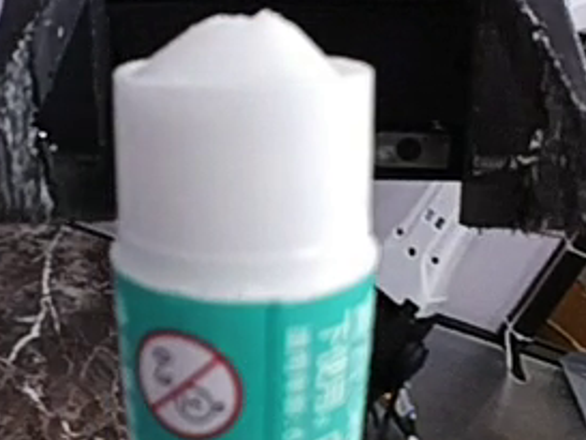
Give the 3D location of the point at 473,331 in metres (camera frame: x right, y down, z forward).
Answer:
(0.214, 0.131, 0.850)

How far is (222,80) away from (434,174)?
0.428ft

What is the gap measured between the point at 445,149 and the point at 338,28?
0.038 metres

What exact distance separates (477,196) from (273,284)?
0.098 metres

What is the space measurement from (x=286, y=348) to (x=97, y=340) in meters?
0.572

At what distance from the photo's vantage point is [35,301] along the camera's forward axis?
59.8cm

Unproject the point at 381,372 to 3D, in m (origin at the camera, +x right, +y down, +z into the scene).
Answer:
(0.066, 0.112, 0.537)

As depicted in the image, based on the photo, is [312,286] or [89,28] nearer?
[312,286]

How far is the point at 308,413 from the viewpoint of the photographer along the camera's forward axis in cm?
5.7

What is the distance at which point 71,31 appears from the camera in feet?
0.425

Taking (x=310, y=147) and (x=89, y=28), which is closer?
(x=310, y=147)

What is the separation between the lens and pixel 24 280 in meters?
0.615

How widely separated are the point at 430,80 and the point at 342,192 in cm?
12.1

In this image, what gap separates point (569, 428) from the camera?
0.766m

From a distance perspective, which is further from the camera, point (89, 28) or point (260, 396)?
point (89, 28)

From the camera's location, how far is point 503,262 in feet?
2.685

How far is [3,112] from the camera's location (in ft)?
0.311

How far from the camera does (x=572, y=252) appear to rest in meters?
0.790

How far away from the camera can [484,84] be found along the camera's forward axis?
0.140 meters

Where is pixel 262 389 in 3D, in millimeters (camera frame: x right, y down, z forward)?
(-2, 13, 55)
